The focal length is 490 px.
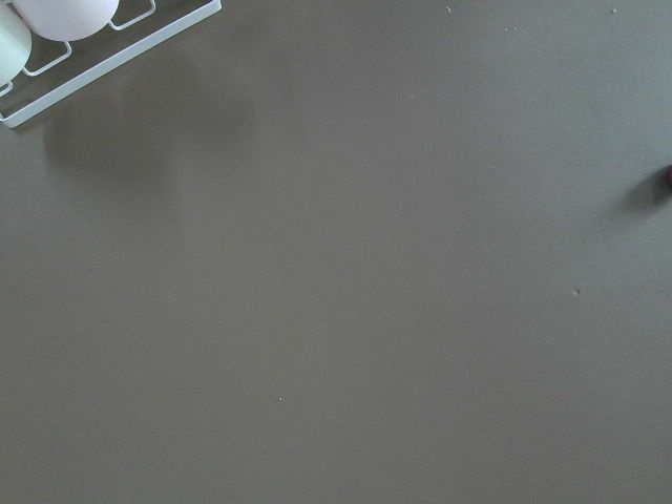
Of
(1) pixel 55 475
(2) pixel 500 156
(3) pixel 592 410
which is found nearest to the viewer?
(1) pixel 55 475

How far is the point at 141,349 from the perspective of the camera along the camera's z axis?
1.340 feet

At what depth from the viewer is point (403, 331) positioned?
42.6 centimetres

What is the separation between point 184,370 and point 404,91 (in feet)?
1.068

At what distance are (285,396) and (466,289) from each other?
0.604 feet

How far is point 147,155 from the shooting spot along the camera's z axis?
0.443 metres

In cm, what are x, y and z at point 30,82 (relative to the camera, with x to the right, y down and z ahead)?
(-27.8, -15.7, 44.3)

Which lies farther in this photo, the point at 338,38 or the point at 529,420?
the point at 338,38

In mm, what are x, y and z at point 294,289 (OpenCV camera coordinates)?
(-37, 30, 427)

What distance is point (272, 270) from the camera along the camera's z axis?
0.429 metres

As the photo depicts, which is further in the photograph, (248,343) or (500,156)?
(500,156)

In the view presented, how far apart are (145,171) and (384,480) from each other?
337 mm

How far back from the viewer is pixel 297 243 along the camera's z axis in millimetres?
435

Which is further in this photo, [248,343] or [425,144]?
[425,144]

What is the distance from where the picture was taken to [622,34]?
50.2cm

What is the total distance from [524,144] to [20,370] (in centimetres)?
48.8

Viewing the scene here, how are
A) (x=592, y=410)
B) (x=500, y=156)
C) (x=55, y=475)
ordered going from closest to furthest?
(x=55, y=475), (x=592, y=410), (x=500, y=156)

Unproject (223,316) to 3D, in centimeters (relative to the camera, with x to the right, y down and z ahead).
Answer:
(-9.7, 5.3, 41.8)

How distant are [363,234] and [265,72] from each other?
0.183 meters

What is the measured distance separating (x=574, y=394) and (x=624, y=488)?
8.6 centimetres

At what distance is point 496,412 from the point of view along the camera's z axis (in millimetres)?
417

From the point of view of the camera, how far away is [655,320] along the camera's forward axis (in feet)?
1.449

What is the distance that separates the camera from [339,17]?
48.5cm
